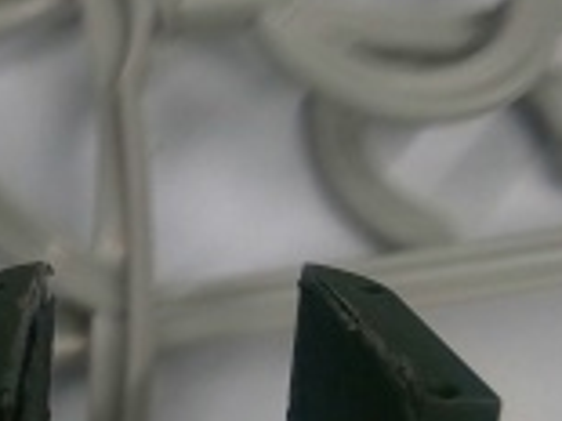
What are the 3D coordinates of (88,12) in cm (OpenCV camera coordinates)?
(-4.6, -4.7, 18.5)

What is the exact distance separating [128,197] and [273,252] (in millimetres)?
32

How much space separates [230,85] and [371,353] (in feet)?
0.369

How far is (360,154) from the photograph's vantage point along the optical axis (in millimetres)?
186

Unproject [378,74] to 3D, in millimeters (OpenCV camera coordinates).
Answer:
(20, -29, 181)

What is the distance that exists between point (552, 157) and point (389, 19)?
0.159ft

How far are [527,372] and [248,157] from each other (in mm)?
71

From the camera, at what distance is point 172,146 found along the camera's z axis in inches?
6.88

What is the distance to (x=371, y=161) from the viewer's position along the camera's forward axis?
0.186m

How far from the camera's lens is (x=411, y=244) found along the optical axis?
17.6 cm

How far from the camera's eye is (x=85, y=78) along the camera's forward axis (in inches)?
7.04

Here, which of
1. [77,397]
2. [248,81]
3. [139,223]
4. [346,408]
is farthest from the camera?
[248,81]

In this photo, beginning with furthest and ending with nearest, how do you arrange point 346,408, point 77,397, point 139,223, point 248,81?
point 248,81
point 139,223
point 77,397
point 346,408

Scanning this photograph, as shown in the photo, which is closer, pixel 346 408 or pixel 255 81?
pixel 346 408

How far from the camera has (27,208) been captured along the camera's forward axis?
6.11 inches

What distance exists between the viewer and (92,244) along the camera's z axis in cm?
15.7

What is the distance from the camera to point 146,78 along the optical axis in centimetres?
18.3

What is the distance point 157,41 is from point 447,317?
90 millimetres

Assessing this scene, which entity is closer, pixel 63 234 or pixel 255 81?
pixel 63 234

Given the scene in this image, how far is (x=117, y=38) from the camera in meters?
0.185

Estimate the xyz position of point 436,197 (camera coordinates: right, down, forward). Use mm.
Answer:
(33, -2, 185)

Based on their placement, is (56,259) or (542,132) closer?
(56,259)

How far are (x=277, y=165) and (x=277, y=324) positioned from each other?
0.038 meters
